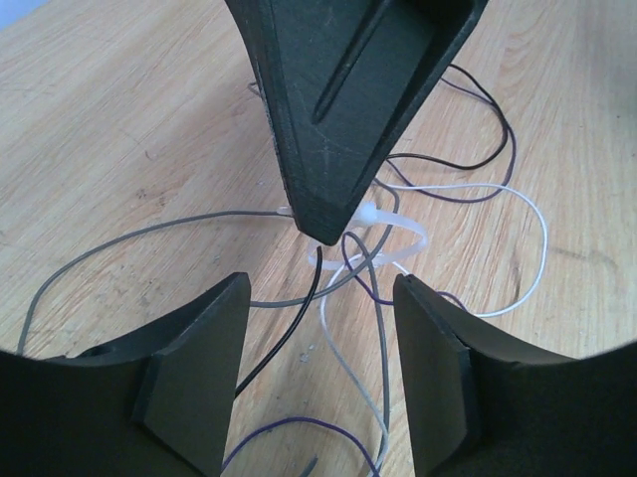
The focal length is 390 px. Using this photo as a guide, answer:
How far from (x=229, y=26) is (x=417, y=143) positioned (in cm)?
27.8

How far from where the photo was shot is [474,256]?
24.2 centimetres

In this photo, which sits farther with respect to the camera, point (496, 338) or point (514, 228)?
point (514, 228)

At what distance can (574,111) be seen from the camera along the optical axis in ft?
1.029

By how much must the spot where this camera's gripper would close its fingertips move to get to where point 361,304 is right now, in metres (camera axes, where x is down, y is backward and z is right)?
(0.020, -0.079, 0.031)

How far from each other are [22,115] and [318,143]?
1.278ft

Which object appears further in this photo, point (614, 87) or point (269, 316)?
point (614, 87)

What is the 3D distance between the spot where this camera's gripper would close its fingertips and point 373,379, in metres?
0.085

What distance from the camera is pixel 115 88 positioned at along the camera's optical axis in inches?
14.98

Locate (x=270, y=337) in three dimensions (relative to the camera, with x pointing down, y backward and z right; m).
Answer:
(0.056, -0.221, -0.028)

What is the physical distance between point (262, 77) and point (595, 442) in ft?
0.346

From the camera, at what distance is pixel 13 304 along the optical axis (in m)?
0.245

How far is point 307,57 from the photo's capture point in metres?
0.106

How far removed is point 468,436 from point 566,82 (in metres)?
0.368

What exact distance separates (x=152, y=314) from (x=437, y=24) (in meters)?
0.212

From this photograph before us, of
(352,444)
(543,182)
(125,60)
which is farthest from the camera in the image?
(125,60)

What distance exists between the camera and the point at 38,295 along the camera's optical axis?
0.248 metres

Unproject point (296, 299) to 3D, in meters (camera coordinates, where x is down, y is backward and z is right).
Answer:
(0.036, -0.233, -0.014)

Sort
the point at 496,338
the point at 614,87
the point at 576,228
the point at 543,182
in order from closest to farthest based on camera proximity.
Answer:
the point at 496,338, the point at 576,228, the point at 543,182, the point at 614,87

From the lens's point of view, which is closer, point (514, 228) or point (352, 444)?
point (352, 444)

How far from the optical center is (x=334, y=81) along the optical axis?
0.109 meters

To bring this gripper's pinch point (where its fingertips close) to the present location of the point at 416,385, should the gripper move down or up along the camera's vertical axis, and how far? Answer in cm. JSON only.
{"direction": "down", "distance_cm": 2.3}

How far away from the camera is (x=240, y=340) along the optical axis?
0.433 feet

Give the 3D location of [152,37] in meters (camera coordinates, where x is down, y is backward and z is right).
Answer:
(-0.229, -0.437, -0.188)

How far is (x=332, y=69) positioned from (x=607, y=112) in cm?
31.0

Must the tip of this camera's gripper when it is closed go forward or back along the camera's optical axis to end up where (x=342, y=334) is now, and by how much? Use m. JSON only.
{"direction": "forward", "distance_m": 0.069}

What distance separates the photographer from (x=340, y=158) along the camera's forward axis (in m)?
0.114
